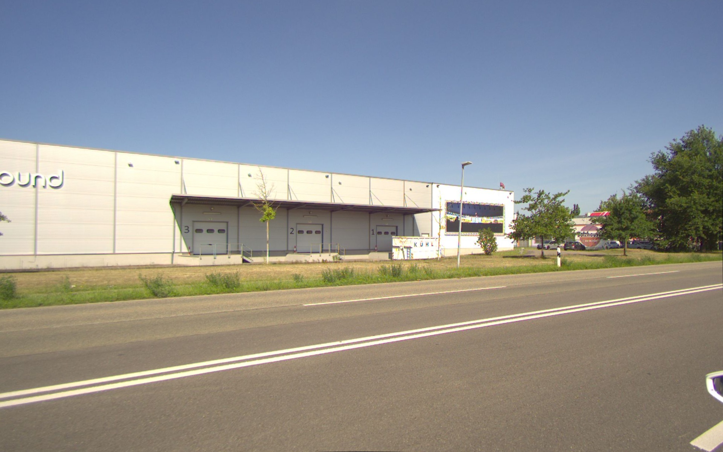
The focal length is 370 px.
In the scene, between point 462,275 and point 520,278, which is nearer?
point 520,278

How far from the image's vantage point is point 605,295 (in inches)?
341

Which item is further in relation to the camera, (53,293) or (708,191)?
(708,191)

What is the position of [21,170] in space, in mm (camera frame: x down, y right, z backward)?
(-4217, -25974, -28097)

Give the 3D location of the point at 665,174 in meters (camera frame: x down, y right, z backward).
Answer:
(-7.18, 41.37, -50.83)

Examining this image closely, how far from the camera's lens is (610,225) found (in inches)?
1515

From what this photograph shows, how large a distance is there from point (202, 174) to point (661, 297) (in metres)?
34.6

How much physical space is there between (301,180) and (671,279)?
32.8m

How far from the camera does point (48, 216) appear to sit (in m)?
28.9

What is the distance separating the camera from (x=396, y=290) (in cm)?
980

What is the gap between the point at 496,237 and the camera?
2164 inches

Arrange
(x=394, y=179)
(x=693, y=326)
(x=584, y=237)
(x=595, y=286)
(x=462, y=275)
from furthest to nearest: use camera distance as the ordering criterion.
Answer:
(x=584, y=237)
(x=394, y=179)
(x=462, y=275)
(x=595, y=286)
(x=693, y=326)

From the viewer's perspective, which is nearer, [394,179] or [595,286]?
[595,286]

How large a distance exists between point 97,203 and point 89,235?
8.39ft

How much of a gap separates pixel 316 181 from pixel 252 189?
693 centimetres

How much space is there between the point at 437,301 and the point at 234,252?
96.4 feet

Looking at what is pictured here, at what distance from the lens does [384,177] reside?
4509 cm

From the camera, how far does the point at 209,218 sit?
1371 inches

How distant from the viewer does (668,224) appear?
49285mm

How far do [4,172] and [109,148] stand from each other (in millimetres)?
6856

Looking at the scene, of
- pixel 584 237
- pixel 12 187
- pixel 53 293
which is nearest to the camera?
pixel 53 293

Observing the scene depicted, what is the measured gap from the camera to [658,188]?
2057 inches

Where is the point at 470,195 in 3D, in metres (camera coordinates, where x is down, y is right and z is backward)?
(-4.52, 14.96, -52.18)
